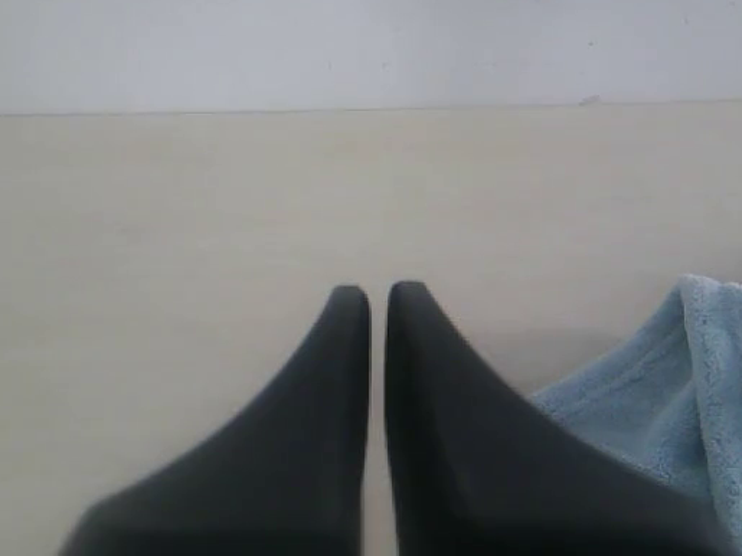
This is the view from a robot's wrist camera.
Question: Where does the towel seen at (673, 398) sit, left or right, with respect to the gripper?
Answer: right

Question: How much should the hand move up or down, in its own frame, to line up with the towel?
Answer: down 0.170 m

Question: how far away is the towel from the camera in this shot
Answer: 0.378 m

